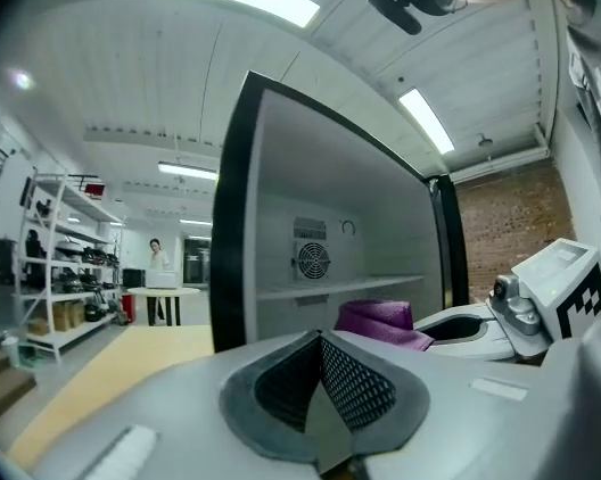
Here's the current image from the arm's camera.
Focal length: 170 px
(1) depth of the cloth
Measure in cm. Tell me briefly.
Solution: The depth at the cloth is 13.0 cm.
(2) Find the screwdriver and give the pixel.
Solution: I can't answer that: there isn't a screwdriver in the photo.
